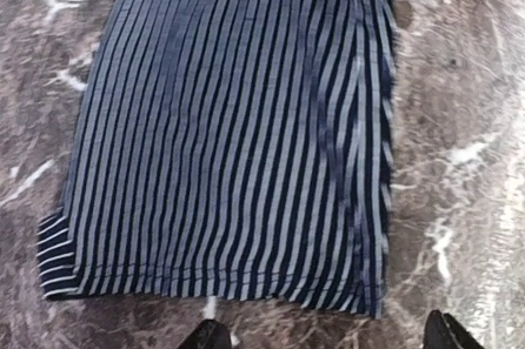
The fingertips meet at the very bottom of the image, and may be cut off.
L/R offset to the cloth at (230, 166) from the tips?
4.6 cm to the left

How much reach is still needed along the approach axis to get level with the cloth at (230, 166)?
10.6 cm

